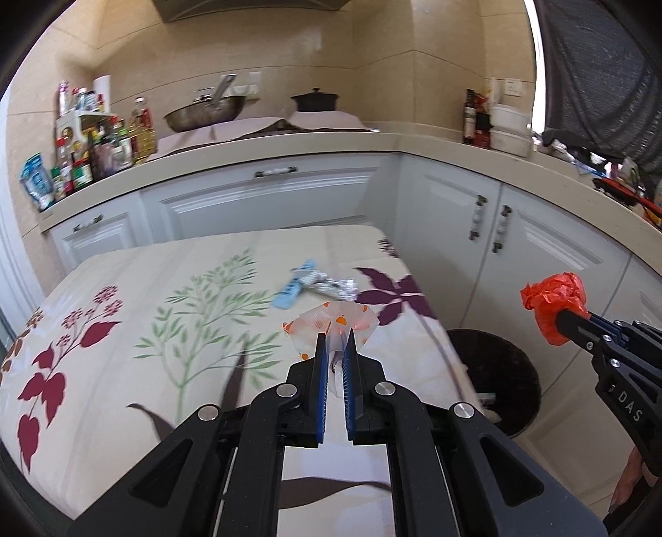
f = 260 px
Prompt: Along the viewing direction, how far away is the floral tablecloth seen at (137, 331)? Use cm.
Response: 24.4 cm

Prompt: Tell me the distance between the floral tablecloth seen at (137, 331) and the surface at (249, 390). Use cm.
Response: 18.4 cm

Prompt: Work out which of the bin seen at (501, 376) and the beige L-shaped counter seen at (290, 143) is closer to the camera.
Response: The bin

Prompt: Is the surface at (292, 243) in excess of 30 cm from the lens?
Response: Yes

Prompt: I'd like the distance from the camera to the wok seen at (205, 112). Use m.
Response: 0.604 m

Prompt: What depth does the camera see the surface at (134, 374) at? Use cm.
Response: 19.3 cm

